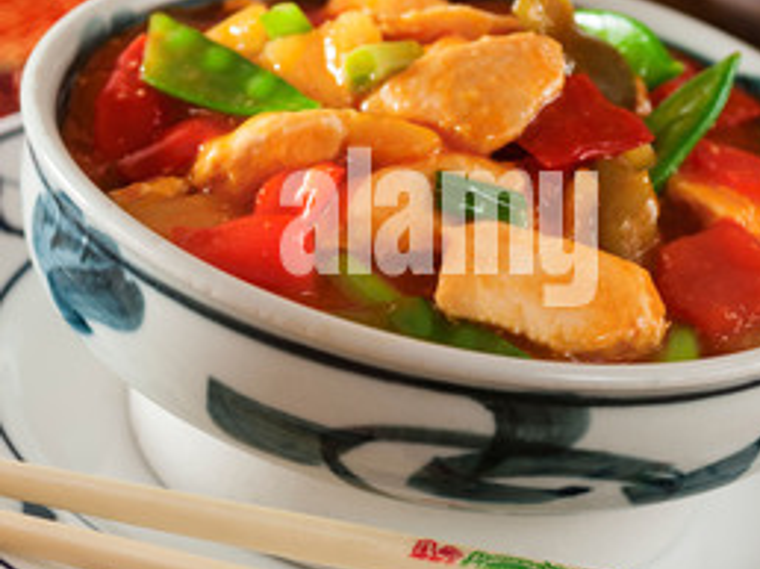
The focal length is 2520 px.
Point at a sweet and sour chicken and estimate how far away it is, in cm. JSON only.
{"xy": [466, 169], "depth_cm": 44.1}
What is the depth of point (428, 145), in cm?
44.5
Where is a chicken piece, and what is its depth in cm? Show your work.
Position in the image: (301, 145)
Edges: (195, 163), (434, 134)
Span in the image = √((434 - 195)² + (163 - 134)²) = 241 px
Real span ≈ 4.2 cm
Distance from the camera = focal length × real span / span in the image = 2520 × 4.2 / 241 = 43.9 cm
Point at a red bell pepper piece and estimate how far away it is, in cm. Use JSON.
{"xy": [726, 281], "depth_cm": 44.6}
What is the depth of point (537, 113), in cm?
45.5
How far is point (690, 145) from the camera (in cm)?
47.5
